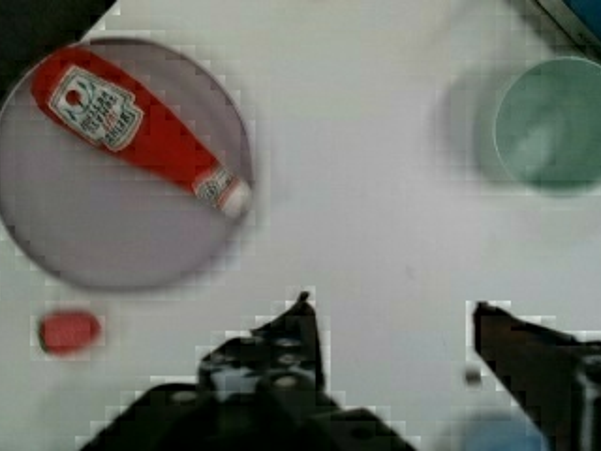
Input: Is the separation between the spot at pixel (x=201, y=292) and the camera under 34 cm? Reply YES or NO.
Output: NO
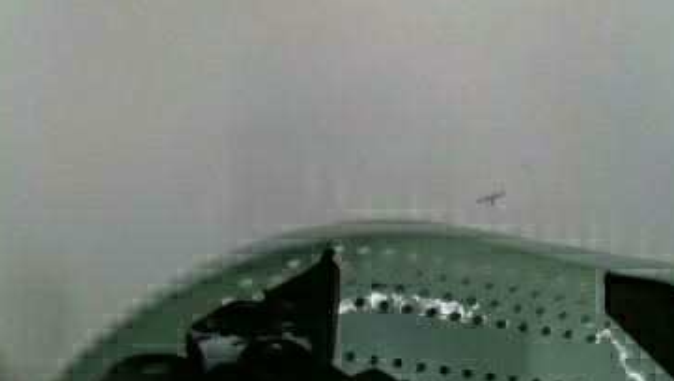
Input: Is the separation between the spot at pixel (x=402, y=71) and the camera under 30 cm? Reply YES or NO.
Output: YES
